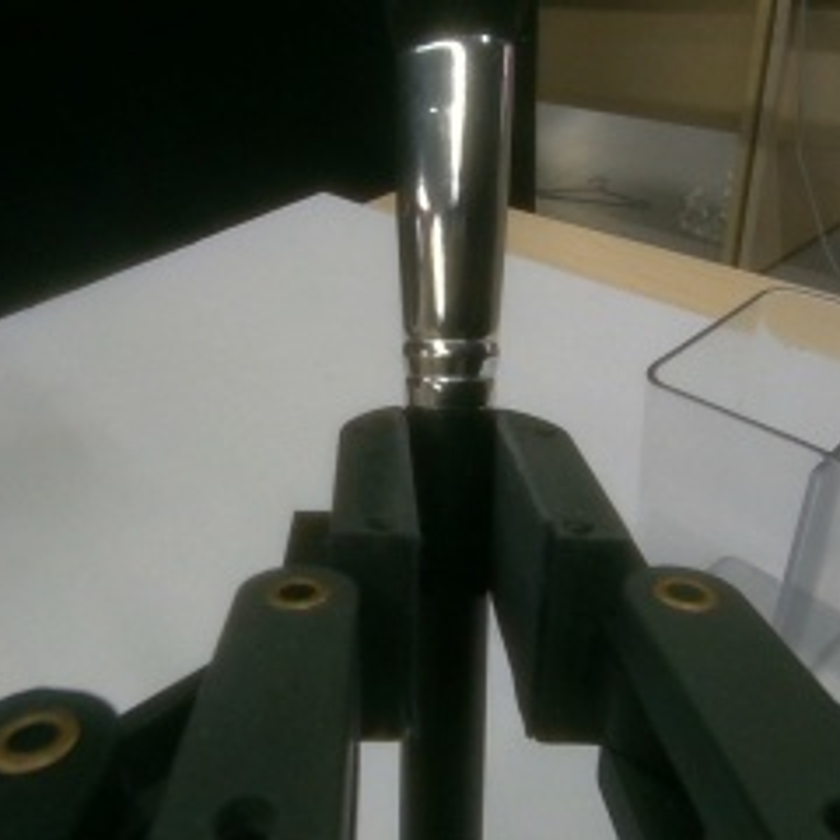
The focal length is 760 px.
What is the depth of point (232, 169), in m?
0.897
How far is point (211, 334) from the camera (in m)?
0.450
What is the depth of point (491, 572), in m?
0.089
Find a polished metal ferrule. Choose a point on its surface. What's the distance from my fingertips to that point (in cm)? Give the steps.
Where the fingertips would meet: at (437, 464), depth ~ 11.2 cm
Polished metal ferrule: at (453, 68), depth ~ 8.2 cm
Ahead = object depth - fingertip depth = 8.2 - 11.2 = -3.0 cm
Right of the fingertips ~ -0.1 cm
Down from the fingertips ~ -4.4 cm
Total distance = sqrt(ahead**2 + right**2 + down**2) = sqrt((-3.0)**2 + (-0.1)**2 + (-4.4)**2) = 5.3 cm
